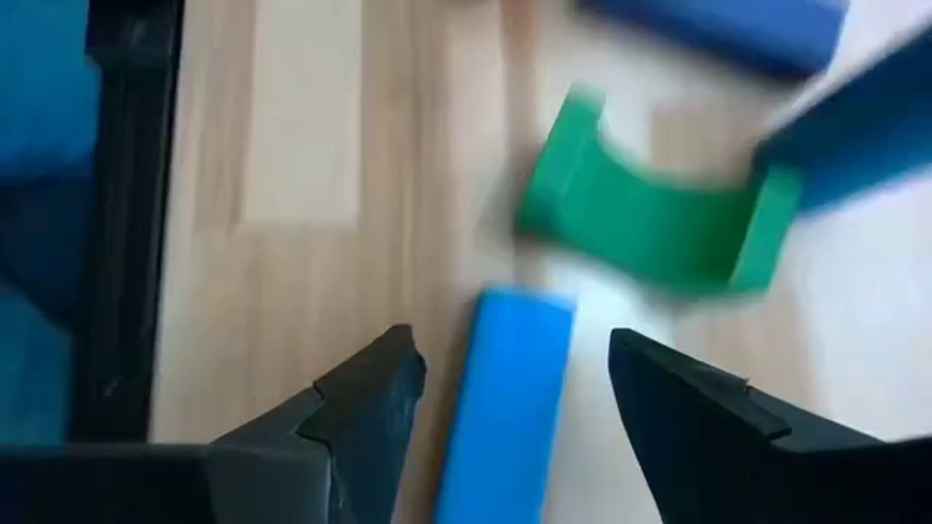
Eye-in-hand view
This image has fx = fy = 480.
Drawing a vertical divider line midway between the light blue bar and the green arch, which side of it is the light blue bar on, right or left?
left
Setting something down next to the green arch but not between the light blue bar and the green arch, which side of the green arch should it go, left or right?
right
